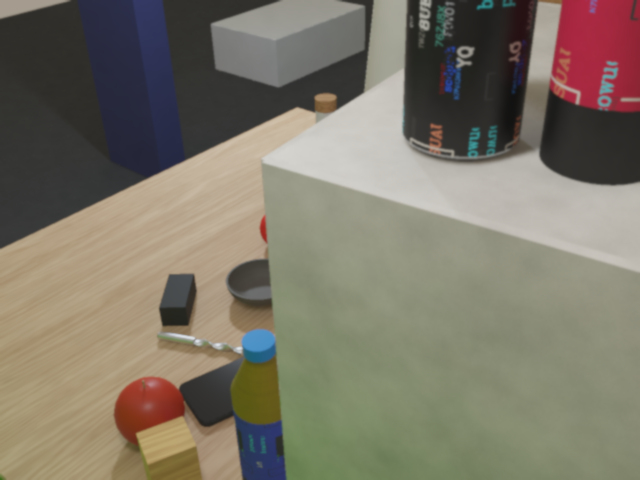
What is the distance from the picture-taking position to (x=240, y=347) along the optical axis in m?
0.90

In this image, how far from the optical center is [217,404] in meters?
0.82

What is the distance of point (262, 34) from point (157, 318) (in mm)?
2864

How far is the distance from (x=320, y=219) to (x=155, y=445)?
0.41 metres

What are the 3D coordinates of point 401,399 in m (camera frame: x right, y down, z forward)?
(0.048, 0.093, 0.422)

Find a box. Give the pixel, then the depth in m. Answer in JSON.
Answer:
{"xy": [178, 300], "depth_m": 0.949}

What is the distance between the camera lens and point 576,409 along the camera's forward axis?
1.157ft

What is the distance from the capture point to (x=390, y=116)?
1.452ft

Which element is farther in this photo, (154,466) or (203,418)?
(203,418)

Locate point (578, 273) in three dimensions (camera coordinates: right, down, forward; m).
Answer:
(0.113, 0.015, 0.316)

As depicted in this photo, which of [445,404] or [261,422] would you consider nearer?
[445,404]

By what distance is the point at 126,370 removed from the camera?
88.6 centimetres

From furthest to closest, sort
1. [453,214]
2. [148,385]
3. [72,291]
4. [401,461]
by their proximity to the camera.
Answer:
[72,291], [148,385], [401,461], [453,214]

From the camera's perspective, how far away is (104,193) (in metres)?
2.78

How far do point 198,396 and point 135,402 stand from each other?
9.9cm

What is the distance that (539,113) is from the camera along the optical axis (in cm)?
44.0

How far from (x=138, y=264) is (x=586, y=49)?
0.85 m

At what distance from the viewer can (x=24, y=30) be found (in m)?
4.63
